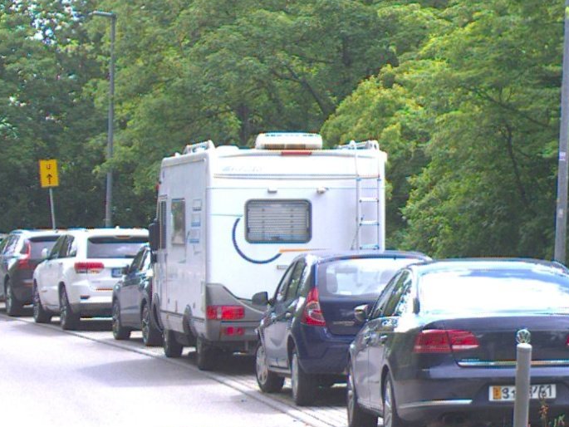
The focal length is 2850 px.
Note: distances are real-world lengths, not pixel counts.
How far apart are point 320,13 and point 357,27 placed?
36.3 inches

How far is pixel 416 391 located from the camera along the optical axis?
21.5 m

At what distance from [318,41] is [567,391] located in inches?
1769

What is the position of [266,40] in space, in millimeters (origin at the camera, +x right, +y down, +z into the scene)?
(-368, -3517, 58417)

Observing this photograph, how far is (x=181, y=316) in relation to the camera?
39.6 m

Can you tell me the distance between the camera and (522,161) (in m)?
43.2

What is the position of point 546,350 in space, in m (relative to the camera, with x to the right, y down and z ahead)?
(1.75, 0.91, 18.99)

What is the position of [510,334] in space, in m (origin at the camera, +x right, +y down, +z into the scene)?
(1.65, 0.87, 20.68)

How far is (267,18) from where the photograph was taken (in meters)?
58.5

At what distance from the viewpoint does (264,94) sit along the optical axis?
60905 mm

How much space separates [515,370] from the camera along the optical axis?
2062 centimetres

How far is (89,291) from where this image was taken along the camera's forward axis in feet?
162

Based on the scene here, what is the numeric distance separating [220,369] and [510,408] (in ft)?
50.1

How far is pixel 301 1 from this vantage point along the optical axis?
60.2 m

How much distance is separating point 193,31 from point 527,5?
1789 cm

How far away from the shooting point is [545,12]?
4085cm
